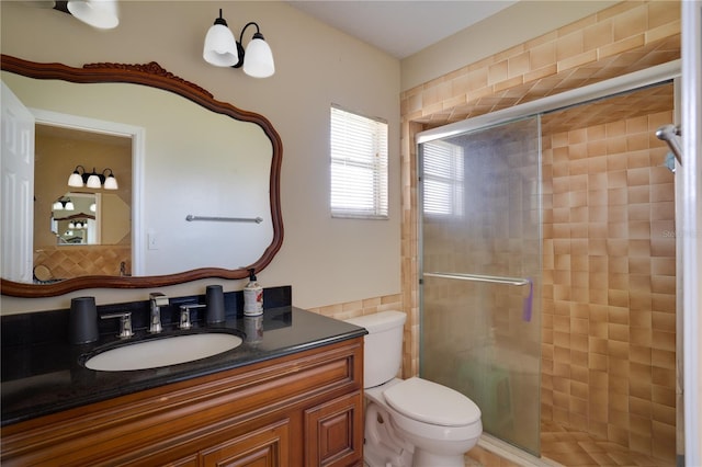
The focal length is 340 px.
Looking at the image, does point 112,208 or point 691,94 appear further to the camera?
point 112,208

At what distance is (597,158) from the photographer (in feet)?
7.52

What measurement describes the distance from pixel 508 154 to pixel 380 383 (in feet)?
4.91

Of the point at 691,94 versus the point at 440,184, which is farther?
the point at 440,184

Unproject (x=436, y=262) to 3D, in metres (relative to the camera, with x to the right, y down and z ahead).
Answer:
(0.57, 0.19, 2.27)

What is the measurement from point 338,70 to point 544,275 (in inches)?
80.8

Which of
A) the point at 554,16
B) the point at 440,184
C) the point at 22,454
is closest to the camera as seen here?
the point at 22,454

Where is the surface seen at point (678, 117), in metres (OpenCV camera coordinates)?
(1.26, -0.44, 1.30)

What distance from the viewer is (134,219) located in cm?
136

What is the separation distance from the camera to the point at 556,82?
168 centimetres

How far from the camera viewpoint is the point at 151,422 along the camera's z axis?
0.88m

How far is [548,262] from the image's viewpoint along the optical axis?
250 centimetres

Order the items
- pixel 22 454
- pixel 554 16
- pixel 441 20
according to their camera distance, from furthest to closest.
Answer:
pixel 441 20 → pixel 554 16 → pixel 22 454

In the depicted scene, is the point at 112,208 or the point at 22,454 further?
the point at 112,208

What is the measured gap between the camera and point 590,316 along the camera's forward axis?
232 centimetres

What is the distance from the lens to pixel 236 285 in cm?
161

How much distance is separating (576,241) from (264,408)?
232 cm

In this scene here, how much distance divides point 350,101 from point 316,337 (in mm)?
1436

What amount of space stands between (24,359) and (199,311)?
56cm

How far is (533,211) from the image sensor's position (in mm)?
1847

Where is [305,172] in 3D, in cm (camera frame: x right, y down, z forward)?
(-25, -33, 184)

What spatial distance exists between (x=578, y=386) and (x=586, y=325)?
43 cm

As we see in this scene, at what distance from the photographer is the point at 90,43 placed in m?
1.27
